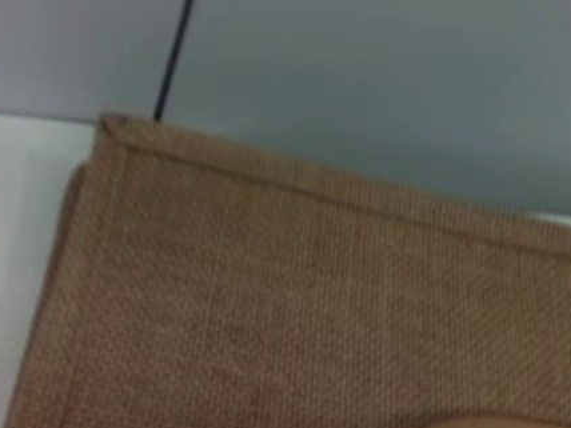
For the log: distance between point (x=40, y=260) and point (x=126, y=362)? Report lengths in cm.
about 5.4 centimetres
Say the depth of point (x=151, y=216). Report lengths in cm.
about 29.0 centimetres
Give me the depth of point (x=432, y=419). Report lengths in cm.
about 28.1 centimetres
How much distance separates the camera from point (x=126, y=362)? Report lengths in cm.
about 26.4 centimetres
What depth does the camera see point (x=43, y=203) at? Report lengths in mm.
about 300 millimetres
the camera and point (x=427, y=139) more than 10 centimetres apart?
yep
